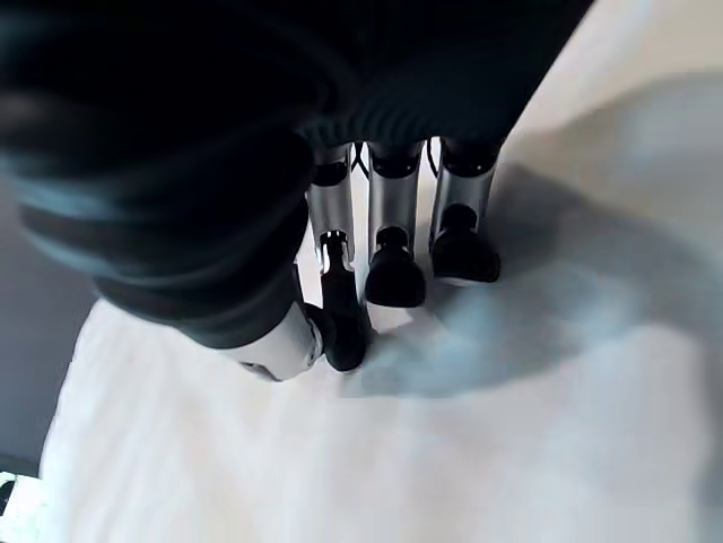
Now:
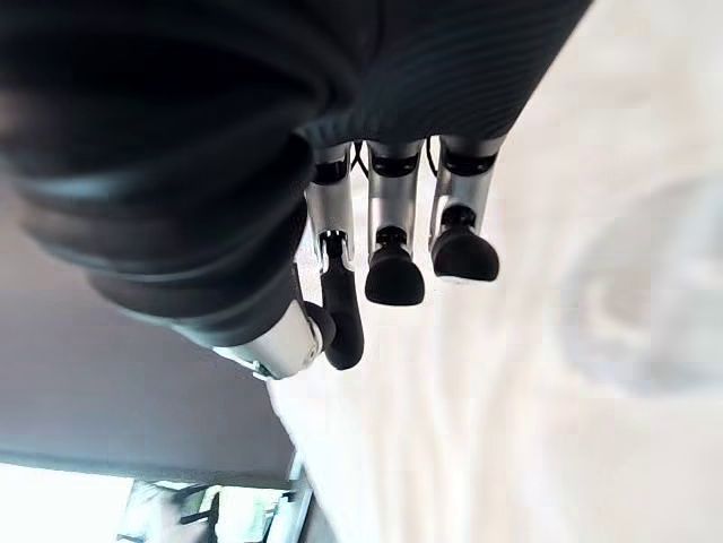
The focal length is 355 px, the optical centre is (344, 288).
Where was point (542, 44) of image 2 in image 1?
on the gripper
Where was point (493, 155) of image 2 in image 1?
on the gripper
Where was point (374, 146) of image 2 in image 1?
on the gripper
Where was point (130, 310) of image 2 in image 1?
on the gripper
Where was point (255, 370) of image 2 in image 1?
on the gripper
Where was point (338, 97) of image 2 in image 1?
on the gripper
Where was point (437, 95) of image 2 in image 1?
on the gripper
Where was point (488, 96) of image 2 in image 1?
on the gripper
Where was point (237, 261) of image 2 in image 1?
on the gripper
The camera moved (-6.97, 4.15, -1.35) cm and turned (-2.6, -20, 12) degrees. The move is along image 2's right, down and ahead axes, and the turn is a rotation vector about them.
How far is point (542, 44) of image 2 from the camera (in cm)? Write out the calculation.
Same point in image 1: it moves with the camera, so can't triangulate
Estimated depth ~ 6.8 cm
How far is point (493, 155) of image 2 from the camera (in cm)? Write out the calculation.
Same point in image 1: it moves with the camera, so can't triangulate
Estimated depth ~ 12.3 cm
